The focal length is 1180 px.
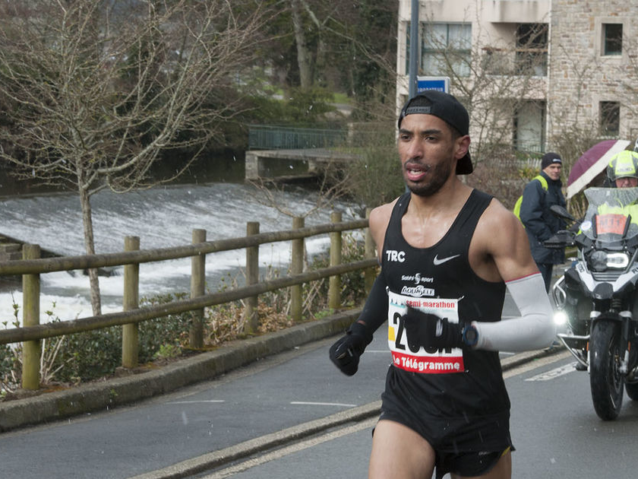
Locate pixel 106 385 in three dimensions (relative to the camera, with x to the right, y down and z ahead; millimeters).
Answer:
(-1601, 1097, 8891)

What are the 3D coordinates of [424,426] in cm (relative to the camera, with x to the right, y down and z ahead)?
(37, 65, 406)

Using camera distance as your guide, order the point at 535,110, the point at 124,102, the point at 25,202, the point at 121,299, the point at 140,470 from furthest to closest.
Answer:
1. the point at 535,110
2. the point at 25,202
3. the point at 121,299
4. the point at 124,102
5. the point at 140,470

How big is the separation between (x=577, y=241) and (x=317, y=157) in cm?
4245

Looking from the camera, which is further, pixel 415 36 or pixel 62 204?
pixel 62 204

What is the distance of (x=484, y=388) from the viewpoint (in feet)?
13.5

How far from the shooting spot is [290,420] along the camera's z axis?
8.26 meters

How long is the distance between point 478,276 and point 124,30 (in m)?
13.8

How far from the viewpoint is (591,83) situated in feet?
173

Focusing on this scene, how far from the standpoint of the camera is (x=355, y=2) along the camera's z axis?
205 feet

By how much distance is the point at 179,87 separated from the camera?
51.9 feet

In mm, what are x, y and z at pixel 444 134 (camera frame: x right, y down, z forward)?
(435, -364, 4072)

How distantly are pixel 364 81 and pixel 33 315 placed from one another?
5545 centimetres

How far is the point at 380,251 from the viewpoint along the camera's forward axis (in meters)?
4.33

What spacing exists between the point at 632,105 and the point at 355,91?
18.6 metres

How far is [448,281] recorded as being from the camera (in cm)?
405

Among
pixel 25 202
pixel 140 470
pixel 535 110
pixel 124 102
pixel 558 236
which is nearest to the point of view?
pixel 140 470

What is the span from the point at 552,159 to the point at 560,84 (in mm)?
42748

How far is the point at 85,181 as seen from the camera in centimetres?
1611

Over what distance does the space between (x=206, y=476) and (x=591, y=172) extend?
1679 cm

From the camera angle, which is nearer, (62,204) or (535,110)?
(62,204)

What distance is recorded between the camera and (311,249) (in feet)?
113

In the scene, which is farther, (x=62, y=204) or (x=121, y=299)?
(x=62, y=204)
